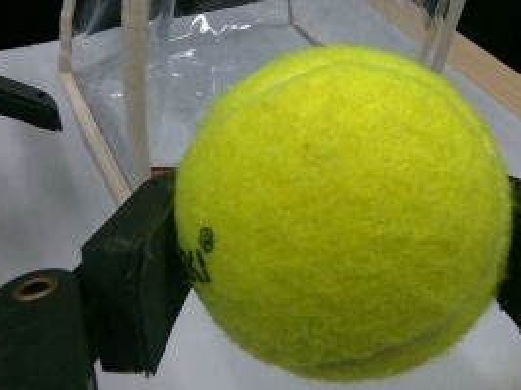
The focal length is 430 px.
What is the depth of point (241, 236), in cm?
6.7
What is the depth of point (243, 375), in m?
0.225
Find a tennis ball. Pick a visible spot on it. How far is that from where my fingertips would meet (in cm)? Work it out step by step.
Where the fingertips would meet: pixel (330, 196), depth ≈ 11.2 cm
Tennis ball: pixel (341, 206), depth ≈ 6.3 cm
Ahead = object depth - fingertip depth = 6.3 - 11.2 = -4.9 cm
Right of the fingertips ≈ -0.2 cm
Down from the fingertips ≈ -0.1 cm
Straight-line distance = sqrt(ahead^2 + right^2 + down^2) = sqrt((-4.9)^2 + (-0.2)^2 + (-0.1)^2) = 4.9 cm
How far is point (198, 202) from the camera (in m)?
0.073
